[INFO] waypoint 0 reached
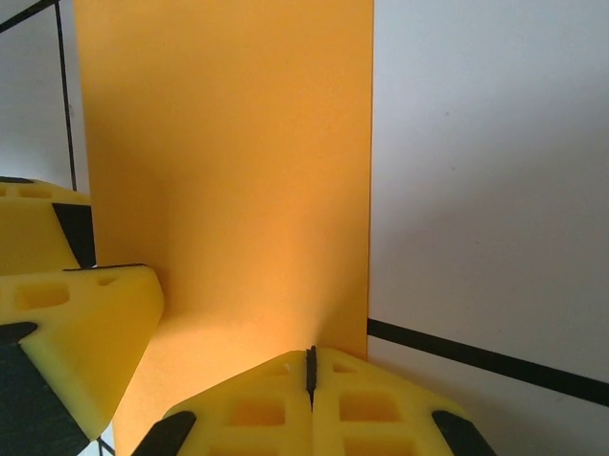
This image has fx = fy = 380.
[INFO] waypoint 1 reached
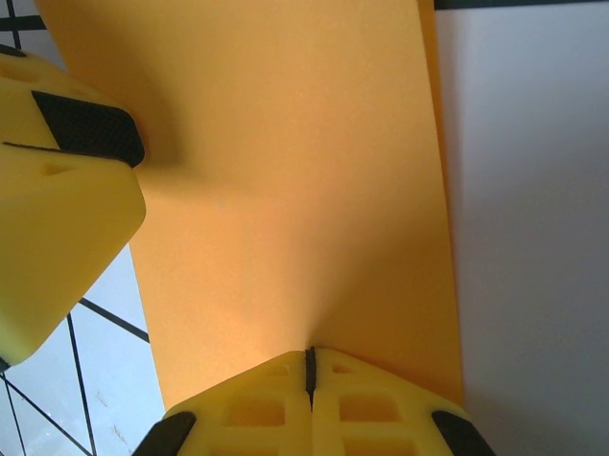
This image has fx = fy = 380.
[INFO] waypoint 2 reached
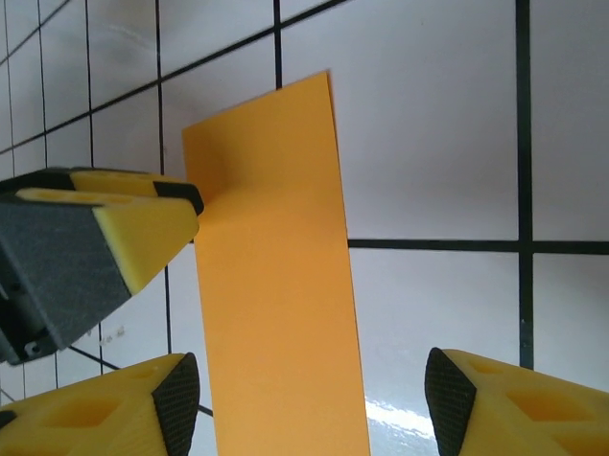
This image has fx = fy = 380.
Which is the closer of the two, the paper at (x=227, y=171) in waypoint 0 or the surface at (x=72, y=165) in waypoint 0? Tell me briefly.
The paper at (x=227, y=171) in waypoint 0, I think.
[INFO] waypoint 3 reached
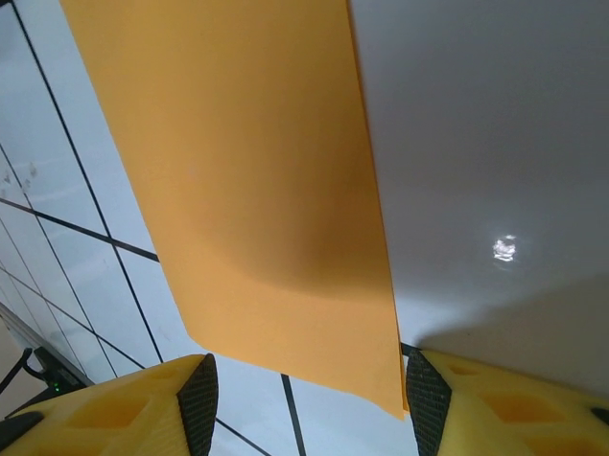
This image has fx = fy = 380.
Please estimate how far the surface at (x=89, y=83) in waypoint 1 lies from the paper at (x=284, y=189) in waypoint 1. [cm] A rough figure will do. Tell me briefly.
It comes to 7 centimeters.
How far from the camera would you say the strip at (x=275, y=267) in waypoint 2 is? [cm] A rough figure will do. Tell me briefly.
About 18 centimeters.
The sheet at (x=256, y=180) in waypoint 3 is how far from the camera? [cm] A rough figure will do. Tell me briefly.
Looks like 10 centimeters.
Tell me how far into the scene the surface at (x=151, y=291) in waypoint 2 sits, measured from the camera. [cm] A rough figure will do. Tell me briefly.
Depth: 25 centimeters.
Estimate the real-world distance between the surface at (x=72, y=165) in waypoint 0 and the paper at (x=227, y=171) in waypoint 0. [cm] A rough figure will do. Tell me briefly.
10 centimeters or so.
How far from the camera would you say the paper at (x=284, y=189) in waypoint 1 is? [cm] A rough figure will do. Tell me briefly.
The paper at (x=284, y=189) in waypoint 1 sits about 8 centimeters away.
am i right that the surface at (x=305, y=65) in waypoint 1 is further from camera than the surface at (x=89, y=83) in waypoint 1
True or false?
false
